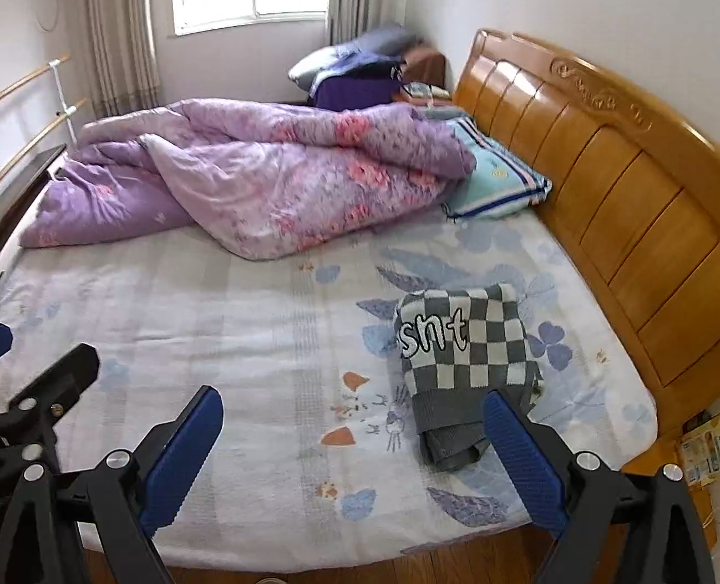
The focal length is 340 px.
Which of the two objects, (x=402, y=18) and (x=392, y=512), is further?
(x=402, y=18)

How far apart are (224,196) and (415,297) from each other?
623 millimetres

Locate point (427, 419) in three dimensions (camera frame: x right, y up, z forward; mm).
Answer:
(126, -234, 592)

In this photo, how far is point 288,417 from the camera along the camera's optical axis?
0.631 meters

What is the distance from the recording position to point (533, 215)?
111.3 centimetres

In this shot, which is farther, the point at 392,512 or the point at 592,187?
the point at 592,187

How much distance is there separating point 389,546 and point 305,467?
219mm

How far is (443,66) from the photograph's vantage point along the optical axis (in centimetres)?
199.5

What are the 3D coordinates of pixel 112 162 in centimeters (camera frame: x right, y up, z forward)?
(-103.2, 55.4, 107.7)

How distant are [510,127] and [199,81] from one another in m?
2.833

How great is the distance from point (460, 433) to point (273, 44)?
3298 mm

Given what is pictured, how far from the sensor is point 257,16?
7.394 ft

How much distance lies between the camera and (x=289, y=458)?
57.7 centimetres

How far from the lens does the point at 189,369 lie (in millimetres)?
670

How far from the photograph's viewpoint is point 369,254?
0.950m

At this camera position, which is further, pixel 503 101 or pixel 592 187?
pixel 503 101

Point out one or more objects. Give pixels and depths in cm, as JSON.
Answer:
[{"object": "checked sweater", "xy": [467, 357], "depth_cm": 65.8}]

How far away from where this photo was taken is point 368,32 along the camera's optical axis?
7.440 ft
